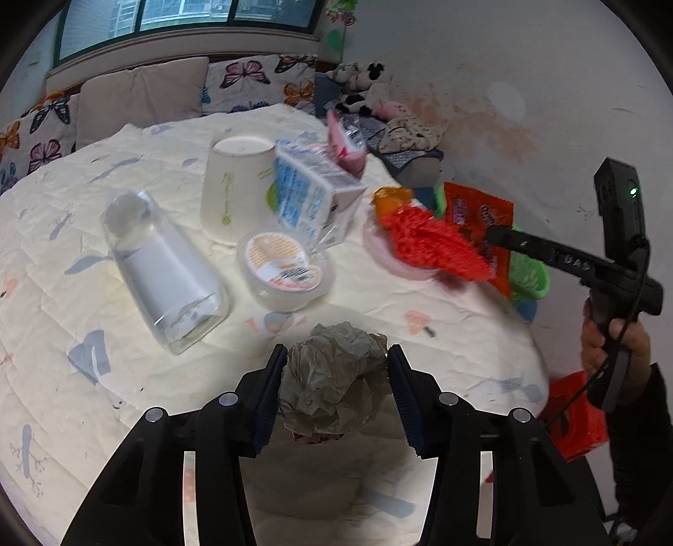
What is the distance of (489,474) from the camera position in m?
0.133

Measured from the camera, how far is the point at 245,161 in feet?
0.518

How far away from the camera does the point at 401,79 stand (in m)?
1.015

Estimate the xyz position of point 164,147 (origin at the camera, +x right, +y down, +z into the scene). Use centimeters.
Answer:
(-27.0, -21.8, 29.8)

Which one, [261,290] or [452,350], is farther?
[452,350]

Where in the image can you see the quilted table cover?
(63,252)

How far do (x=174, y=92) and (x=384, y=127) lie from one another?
0.935 metres

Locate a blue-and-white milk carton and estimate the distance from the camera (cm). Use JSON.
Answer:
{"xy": [311, 198], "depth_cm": 19.6}

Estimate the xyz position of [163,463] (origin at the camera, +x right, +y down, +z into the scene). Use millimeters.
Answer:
(-47, 48, 46)

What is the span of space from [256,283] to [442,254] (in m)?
0.160

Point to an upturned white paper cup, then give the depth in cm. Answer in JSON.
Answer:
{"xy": [236, 193], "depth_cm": 17.3}

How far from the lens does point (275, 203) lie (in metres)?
0.208

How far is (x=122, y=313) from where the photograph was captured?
14.4 cm

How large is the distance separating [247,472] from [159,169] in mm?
349

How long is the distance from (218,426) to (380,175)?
378 mm

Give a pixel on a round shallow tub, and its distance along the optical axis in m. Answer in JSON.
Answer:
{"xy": [286, 269], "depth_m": 0.169}

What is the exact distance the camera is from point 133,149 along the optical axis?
0.922 feet

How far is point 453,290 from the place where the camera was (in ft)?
0.811

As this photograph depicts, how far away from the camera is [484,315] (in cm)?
23.8

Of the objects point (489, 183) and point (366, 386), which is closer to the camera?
point (366, 386)

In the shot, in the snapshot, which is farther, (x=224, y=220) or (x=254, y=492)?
(x=224, y=220)
